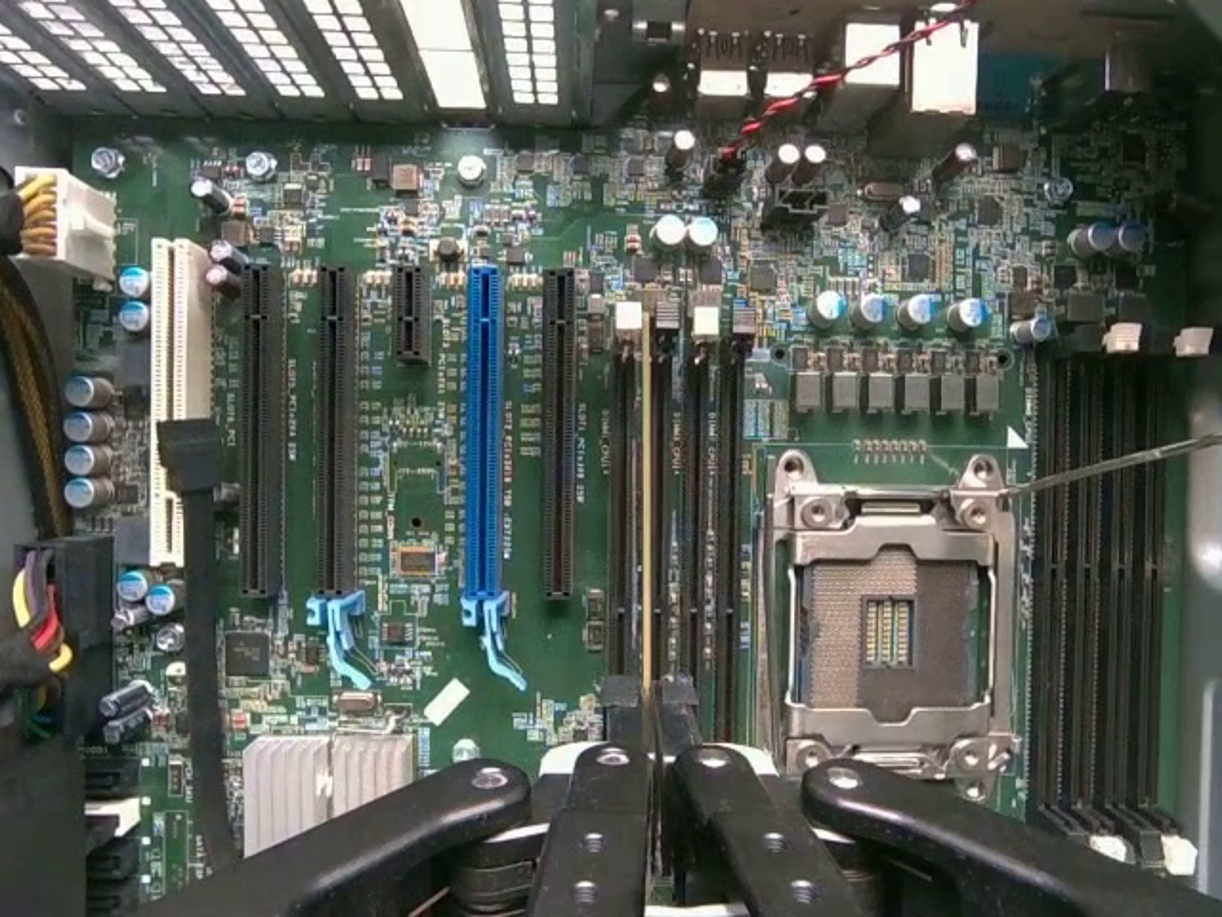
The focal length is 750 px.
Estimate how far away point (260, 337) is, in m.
0.204
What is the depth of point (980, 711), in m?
0.218
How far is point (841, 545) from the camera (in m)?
0.215
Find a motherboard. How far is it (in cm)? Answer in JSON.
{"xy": [579, 411], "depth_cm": 21.7}
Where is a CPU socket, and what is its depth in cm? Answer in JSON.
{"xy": [902, 572], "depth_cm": 21.8}
